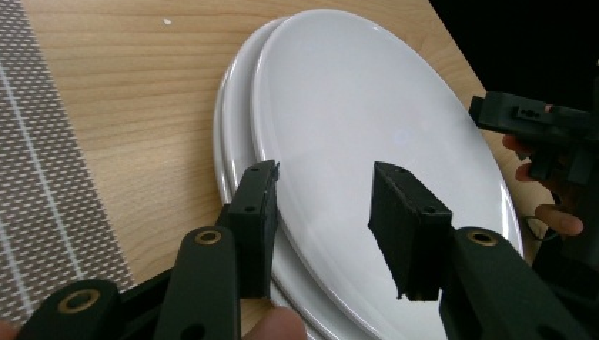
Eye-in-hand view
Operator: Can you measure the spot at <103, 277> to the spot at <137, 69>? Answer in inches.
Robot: 3.4 inches
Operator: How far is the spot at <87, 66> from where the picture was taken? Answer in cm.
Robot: 12.1 centimeters
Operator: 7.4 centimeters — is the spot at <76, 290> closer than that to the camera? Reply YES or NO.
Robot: YES
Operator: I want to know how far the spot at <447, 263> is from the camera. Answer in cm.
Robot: 7.0 centimeters
